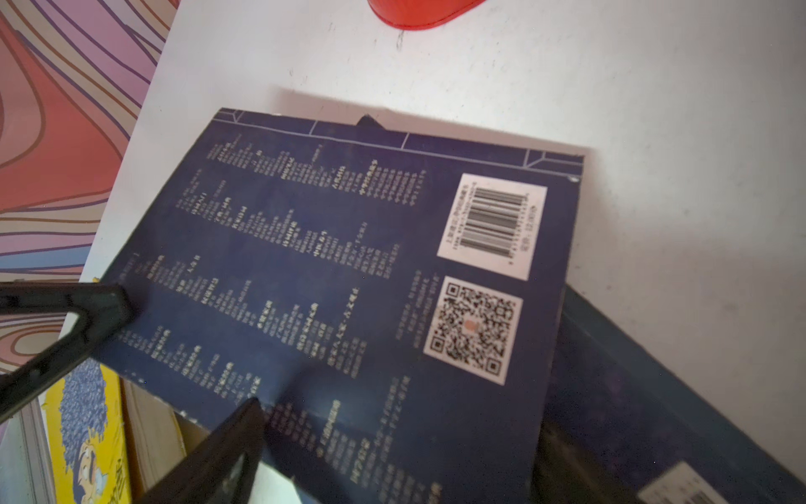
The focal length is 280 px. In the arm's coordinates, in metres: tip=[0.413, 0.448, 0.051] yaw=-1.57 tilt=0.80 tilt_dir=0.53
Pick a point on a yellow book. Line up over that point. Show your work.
Yellow book: pixel (82, 401)
Going straight down, the gripper lands at: (391, 412)
Offset right in the image ≈ -0.276 m
Offset up in the image ≈ -0.036 m, after correcting for the viewing angle (in raw pixels, the point is above the landing spot)
Image right, in the arm's axes = (cos(yaw), sin(yaw)) = (cos(-1.57), sin(-1.57)) = (0.001, -1.000)
Image up, in the arm's axes = (-sin(yaw), cos(yaw)) = (1.000, 0.001)
Move = offset right · image right + offset up · image up = -0.276 · (0.001, -1.000) + (-0.036) · (1.000, 0.001) = (-0.036, 0.276) m
Goal = tip + move = (0.413, 0.448) + (-0.036, 0.276) = (0.377, 0.724) m
Length of the move = √((-0.036)² + 0.276²) = 0.278 m
Lined up before moving (within 0.02 m)? 0.278 ≥ 0.02, so no
